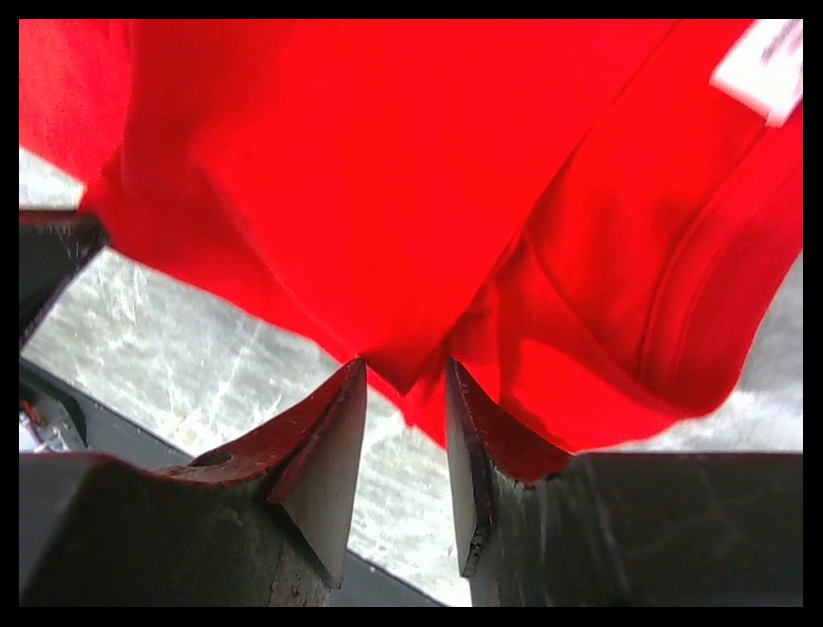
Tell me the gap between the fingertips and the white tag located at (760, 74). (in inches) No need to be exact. 4
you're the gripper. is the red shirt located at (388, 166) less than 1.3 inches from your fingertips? No
